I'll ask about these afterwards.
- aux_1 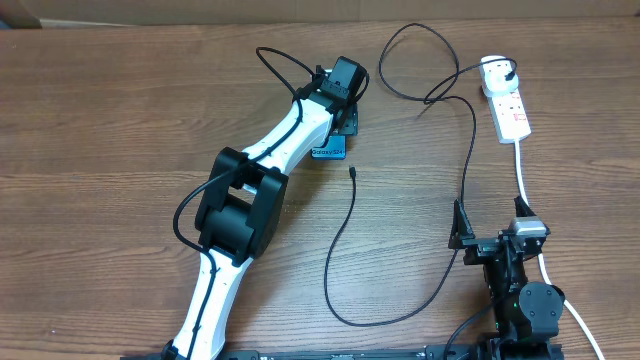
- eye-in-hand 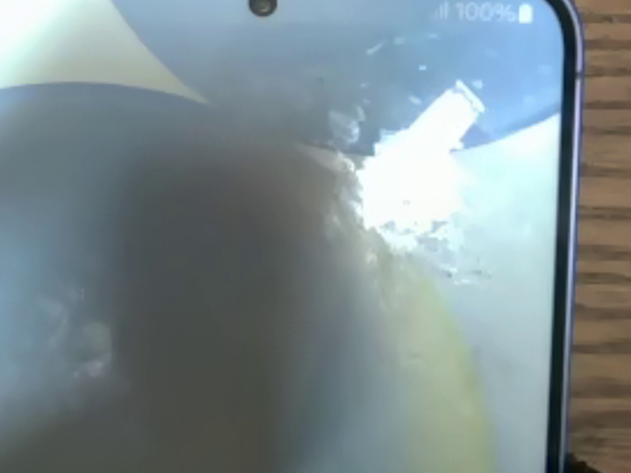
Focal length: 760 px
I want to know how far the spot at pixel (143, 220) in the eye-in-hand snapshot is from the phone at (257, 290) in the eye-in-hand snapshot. 0.016 m
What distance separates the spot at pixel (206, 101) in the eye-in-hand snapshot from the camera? 0.088 m
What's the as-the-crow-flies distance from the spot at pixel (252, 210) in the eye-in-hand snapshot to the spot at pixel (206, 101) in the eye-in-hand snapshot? 0.014 m
